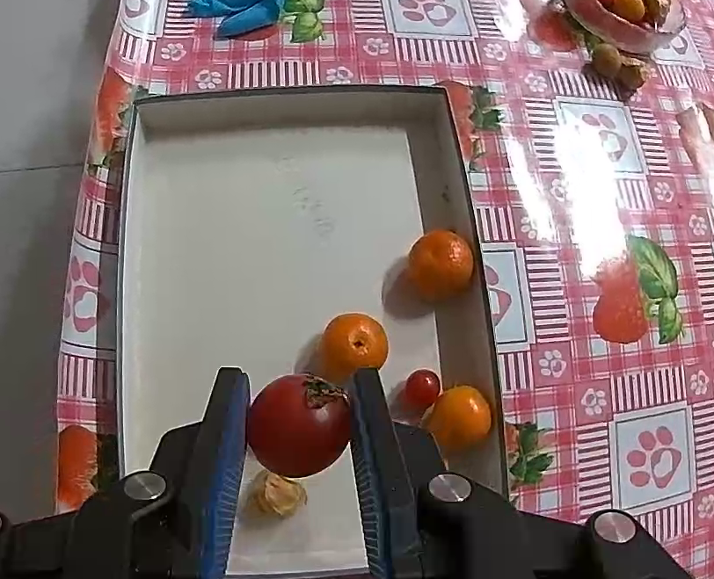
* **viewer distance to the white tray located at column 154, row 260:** 32cm
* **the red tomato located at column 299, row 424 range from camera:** 11cm
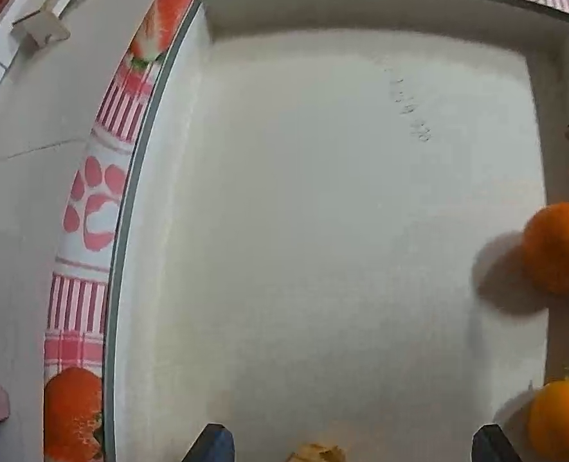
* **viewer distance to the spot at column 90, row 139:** 18cm
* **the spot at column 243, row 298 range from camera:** 17cm
